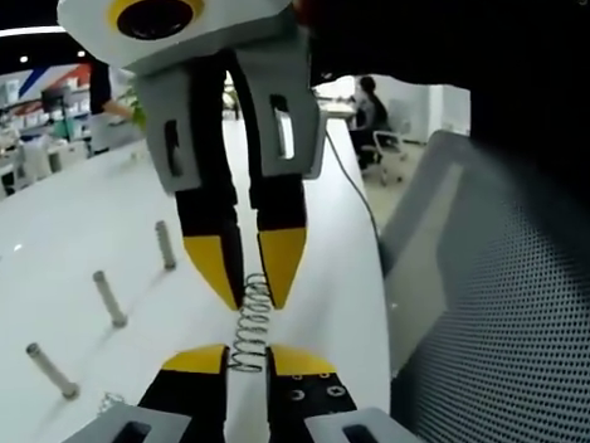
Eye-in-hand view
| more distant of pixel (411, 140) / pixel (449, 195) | pixel (411, 140) |
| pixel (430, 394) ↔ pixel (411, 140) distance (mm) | 4733 |
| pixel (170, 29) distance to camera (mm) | 63 |
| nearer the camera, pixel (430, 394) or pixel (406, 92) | pixel (430, 394) |
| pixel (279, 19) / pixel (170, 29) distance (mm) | 41 |
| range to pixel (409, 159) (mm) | 3748 |
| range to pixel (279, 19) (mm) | 80 |
